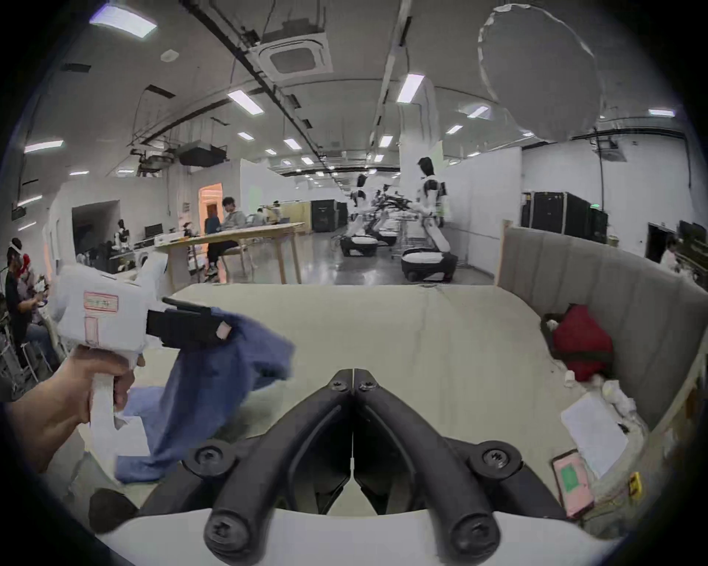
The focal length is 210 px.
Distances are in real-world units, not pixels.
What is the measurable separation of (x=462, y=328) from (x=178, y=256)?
314.3 centimetres

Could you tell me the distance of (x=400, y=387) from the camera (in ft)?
1.416

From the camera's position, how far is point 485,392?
0.375 metres

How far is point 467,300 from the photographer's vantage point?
866 mm

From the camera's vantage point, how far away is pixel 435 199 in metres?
2.143

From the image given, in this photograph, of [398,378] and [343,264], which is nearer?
[398,378]

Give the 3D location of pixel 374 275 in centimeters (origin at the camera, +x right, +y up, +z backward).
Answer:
(28.1, 10.4, -281.6)

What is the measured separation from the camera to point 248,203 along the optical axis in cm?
625.4

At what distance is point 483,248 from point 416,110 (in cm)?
472.5

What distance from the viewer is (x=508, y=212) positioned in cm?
204.6

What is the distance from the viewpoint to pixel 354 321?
73.7cm

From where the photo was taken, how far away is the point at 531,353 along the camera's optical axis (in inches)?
18.15

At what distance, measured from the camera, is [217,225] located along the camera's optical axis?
2262mm

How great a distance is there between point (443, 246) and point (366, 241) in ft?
5.382

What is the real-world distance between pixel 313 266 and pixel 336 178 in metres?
5.675

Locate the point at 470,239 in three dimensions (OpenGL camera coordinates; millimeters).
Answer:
(1816, 690, -2905)

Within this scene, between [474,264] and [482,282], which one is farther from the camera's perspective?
[474,264]

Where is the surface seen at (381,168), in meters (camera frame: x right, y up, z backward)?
(1.064, 4.508, -7.414)

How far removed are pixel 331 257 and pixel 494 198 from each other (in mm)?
3083

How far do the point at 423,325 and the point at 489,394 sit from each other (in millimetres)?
348

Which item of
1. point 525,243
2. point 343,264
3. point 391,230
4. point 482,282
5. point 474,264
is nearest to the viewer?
point 525,243

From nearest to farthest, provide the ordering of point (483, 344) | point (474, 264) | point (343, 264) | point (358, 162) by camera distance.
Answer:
point (483, 344), point (474, 264), point (343, 264), point (358, 162)

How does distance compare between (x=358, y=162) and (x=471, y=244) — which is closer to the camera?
(x=471, y=244)
